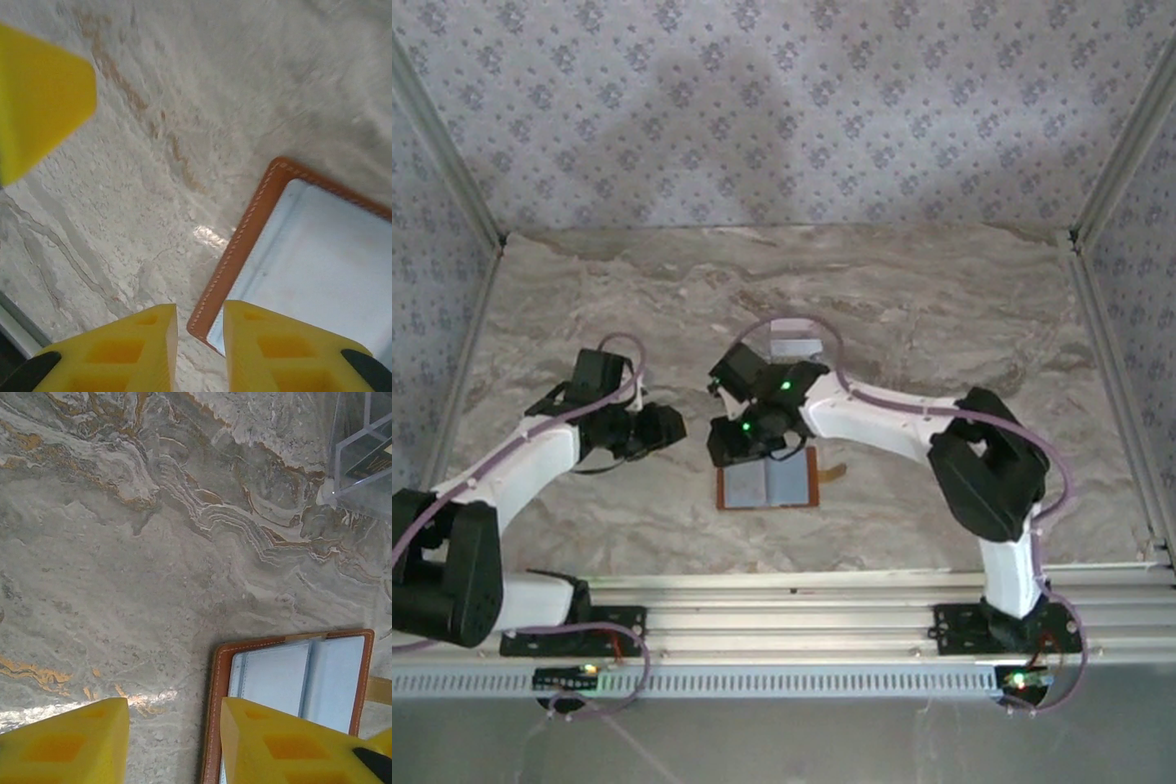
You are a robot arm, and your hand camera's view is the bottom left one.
Left or right: which way must the jaws travel to line up with the card holder located at (298,680)?

right

which direction should the robot hand go, and how much, to face the dark credit card located at (385,455) straight on
Use m. Positive means right and up.

+0.122, +0.062

Ignoring left-right and up-down, how far ahead of the fingers along the gripper's axis is the dark credit card located at (385,455), in m?

0.135

Along the approach direction, how far is the card holder located at (298,680) past the fingertips, in m?

0.096

